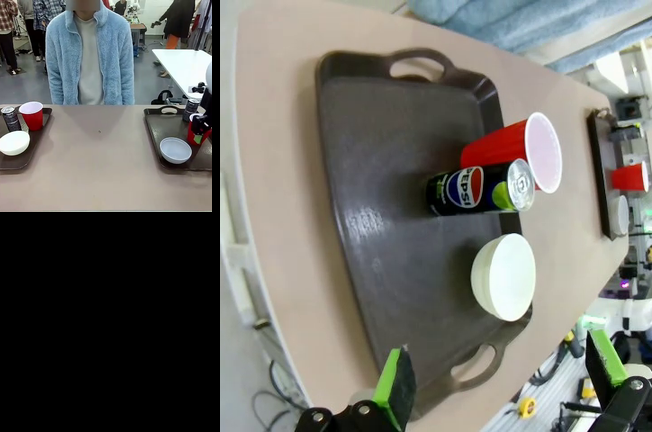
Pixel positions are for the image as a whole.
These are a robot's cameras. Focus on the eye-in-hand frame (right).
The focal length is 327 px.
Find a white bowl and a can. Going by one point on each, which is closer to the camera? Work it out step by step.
White bowl: at (502, 276), depth ~ 39.5 cm
Can: at (480, 188), depth ~ 31.2 cm
Depths: 31.2 < 39.5
Closer: can
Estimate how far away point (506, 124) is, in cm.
52.7
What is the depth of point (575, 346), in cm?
99.6
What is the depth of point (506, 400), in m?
0.487
